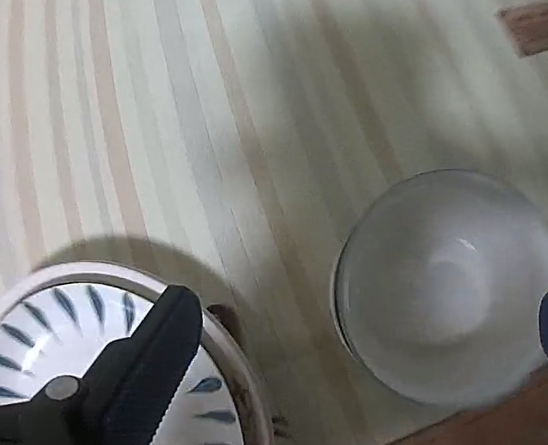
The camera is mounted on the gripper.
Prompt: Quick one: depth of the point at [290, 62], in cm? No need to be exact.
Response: 33 cm.

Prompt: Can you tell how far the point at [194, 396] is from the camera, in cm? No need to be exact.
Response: 26 cm.

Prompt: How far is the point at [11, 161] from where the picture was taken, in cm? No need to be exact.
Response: 33 cm.

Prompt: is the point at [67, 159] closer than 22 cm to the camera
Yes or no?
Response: No.

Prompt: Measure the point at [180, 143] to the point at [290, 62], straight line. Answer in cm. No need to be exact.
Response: 10 cm.

